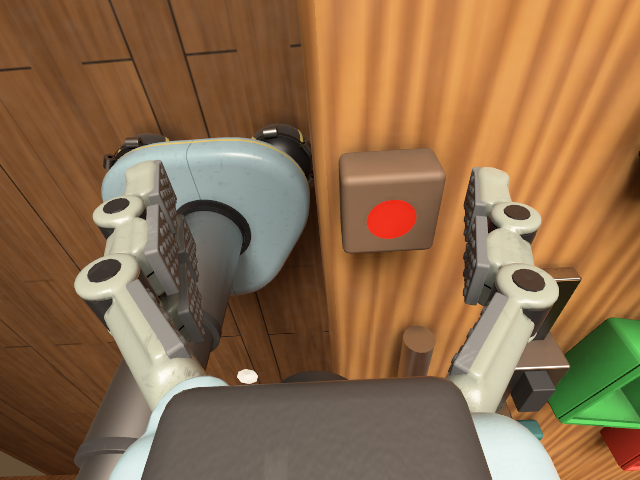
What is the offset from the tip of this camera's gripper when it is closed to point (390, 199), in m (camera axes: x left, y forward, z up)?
(-0.032, 0.017, 0.001)

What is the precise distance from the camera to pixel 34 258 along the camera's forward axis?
1304mm

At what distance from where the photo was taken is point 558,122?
0.167m

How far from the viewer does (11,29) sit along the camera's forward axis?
0.814m

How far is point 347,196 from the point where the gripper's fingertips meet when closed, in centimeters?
2.0

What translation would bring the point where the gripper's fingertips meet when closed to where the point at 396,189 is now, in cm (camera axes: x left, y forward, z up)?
(-3.4, 1.4, 0.5)

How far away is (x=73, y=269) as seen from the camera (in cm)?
134.4

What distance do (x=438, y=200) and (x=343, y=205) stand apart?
0.044m

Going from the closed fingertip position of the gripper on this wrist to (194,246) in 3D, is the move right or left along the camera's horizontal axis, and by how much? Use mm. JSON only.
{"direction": "left", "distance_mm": 57}

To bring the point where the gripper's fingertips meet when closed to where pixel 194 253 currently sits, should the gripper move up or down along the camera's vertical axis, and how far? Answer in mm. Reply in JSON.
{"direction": "down", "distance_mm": 24}

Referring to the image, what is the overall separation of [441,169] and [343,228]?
0.054 meters

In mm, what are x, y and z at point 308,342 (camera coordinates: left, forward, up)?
(56, 1690, -498)

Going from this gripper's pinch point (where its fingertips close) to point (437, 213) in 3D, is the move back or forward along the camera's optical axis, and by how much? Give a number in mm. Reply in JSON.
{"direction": "forward", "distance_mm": 24}

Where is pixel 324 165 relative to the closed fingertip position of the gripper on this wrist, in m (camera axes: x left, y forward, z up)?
(-0.002, 0.040, 0.022)

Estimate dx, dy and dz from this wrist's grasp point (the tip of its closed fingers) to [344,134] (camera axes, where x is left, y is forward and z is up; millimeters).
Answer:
(-11, 26, 34)

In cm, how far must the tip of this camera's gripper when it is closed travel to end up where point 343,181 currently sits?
1.8

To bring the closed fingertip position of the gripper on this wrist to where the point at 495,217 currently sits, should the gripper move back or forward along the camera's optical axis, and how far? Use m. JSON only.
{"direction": "back", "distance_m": 0.033}

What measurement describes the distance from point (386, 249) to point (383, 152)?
50 mm

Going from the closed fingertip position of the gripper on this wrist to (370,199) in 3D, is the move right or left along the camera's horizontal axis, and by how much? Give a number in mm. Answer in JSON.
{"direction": "right", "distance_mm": 23}

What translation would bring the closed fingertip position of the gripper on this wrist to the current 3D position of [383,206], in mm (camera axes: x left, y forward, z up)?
(-29, 19, -2)
